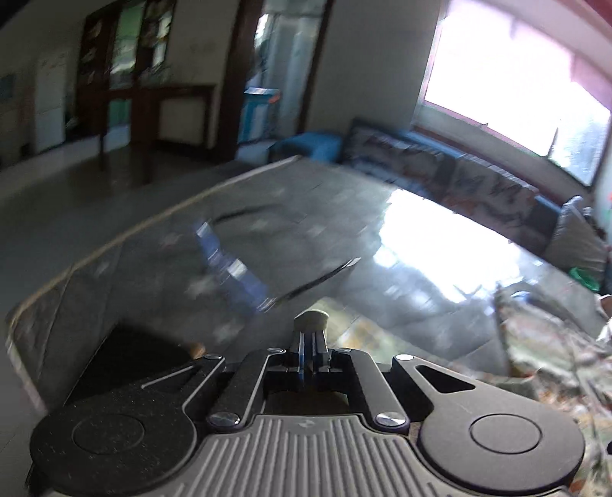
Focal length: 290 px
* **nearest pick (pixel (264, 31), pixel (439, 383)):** Pixel (439, 383).
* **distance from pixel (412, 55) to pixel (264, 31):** 2.8 metres.
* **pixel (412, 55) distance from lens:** 1.5 metres.
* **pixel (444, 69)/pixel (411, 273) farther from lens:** Pixel (444, 69).
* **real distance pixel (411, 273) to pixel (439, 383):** 0.3 metres.
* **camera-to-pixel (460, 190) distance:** 1.7 metres.
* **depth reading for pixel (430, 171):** 1.7 metres.
